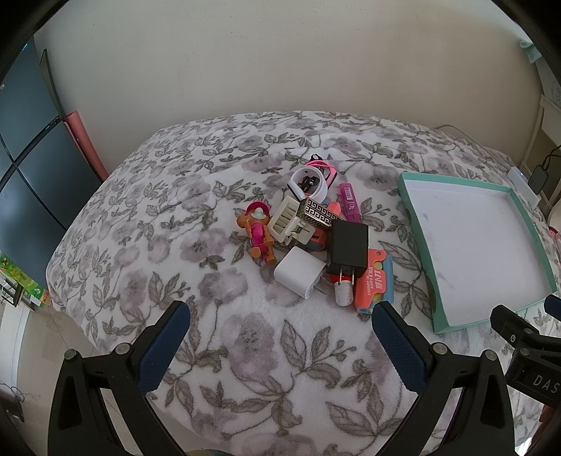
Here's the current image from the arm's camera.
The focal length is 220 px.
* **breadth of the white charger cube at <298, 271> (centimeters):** 4.4
